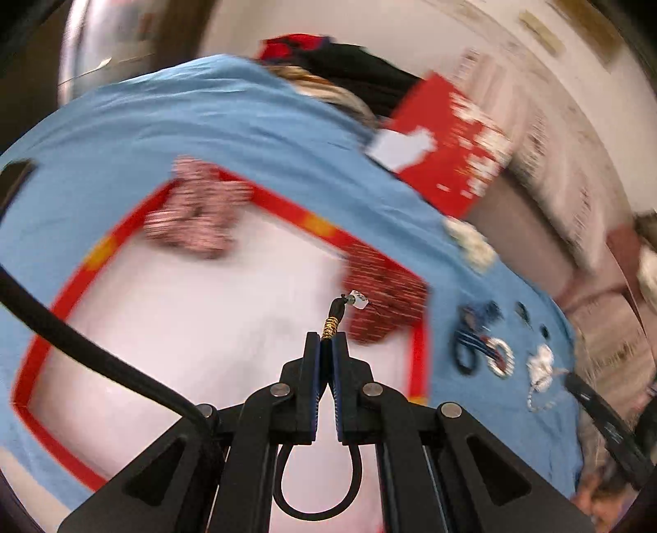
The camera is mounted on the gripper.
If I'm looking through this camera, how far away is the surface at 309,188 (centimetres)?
I'd estimate 28.6 centimetres.
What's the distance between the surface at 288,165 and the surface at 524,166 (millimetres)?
Estimated: 516 millimetres.
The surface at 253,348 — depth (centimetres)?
Close to 15.7 centimetres.
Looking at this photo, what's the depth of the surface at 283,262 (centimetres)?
The depth is 20.9 centimetres.
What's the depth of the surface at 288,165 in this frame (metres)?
Roughly 0.294 metres.
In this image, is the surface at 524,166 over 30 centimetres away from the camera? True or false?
True.
